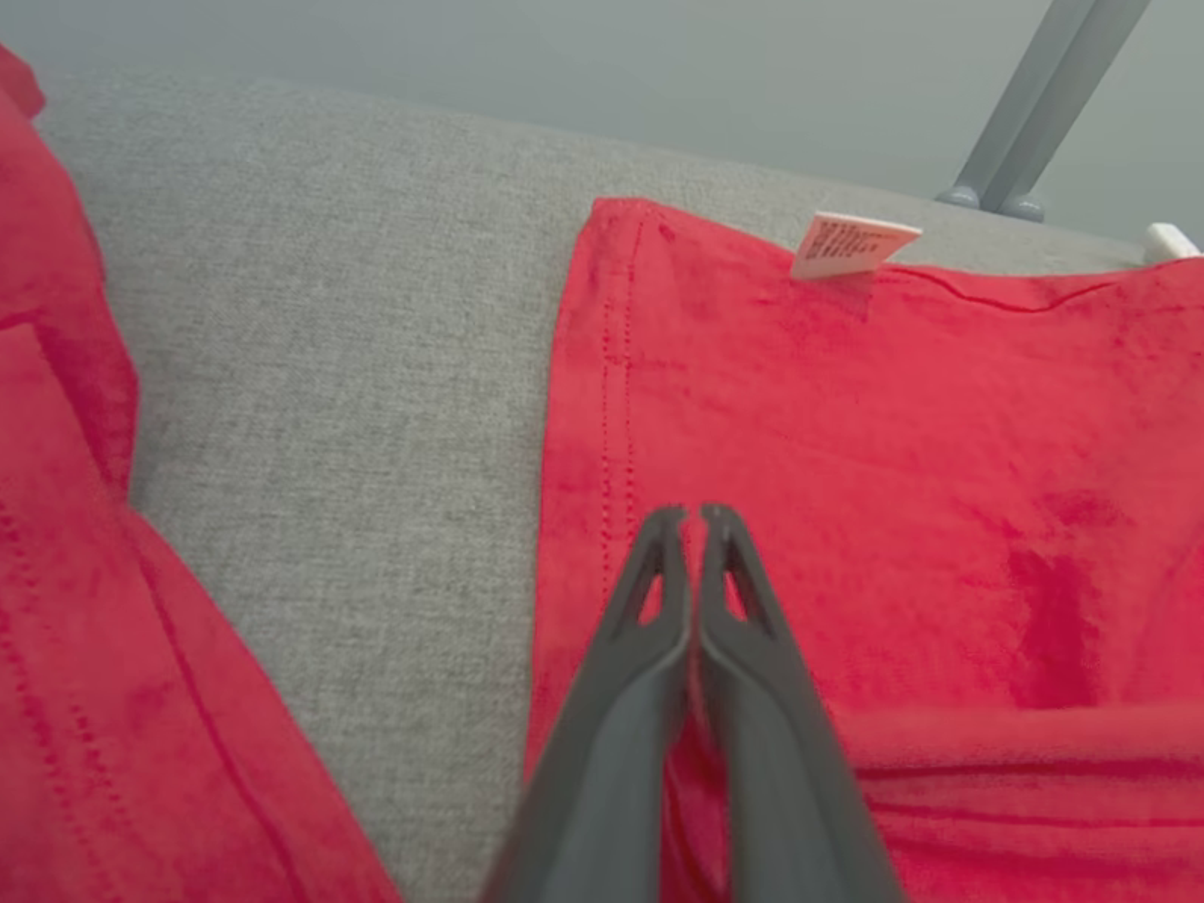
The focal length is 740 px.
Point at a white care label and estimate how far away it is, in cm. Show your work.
Location: (846, 245)
Opposite edges: (799, 245), (903, 245)
Span in the image = 903 - 799 = 104 px
Actual span ≈ 2.6 cm
Depth = focal length · actual span / span in the image = 740 · 2.6 / 104 = 18.5 cm
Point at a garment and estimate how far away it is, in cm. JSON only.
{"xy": [1195, 533], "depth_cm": 15.2}
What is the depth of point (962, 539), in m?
0.157
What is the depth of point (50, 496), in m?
0.102
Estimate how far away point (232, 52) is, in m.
0.477
